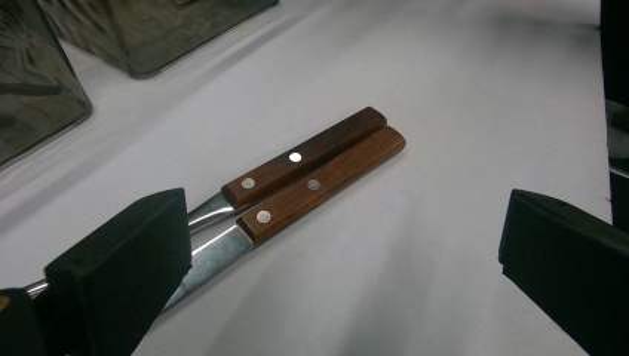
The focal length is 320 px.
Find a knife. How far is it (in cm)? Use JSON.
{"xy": [263, 221], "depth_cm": 13.3}
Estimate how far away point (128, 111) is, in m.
0.177
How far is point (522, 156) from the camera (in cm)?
18.9
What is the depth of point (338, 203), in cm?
15.4
